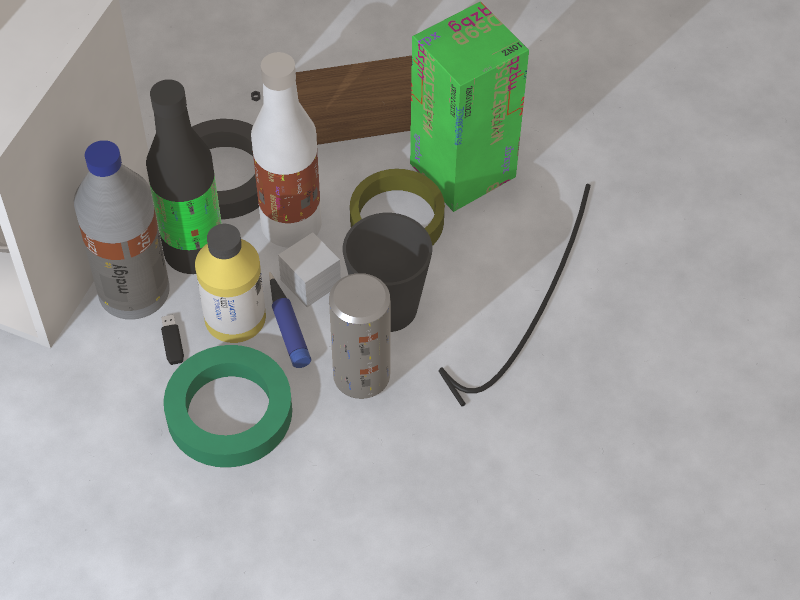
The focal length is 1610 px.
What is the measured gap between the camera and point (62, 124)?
138.4 centimetres

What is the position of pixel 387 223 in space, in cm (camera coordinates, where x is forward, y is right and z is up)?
(149.3, -1.2, 7.1)

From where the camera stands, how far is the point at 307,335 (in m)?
1.525

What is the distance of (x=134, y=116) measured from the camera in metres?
1.521

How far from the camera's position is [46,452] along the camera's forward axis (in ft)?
4.769

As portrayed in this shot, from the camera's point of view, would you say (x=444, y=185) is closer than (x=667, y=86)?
Yes

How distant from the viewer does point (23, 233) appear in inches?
54.43

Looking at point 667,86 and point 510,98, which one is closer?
point 510,98

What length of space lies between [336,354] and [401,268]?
13.7cm

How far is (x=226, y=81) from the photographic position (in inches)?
67.05

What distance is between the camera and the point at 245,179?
1630 millimetres

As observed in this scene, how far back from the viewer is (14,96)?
133.5cm

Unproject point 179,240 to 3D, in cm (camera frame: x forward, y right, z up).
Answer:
(151.9, -20.8, 5.6)

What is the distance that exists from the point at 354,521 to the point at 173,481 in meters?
0.167

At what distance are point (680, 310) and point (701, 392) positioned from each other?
3.62 inches

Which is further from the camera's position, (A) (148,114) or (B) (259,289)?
(A) (148,114)

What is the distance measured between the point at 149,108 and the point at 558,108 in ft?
1.402

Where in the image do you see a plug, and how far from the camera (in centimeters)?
(172,340), 151.2 centimeters
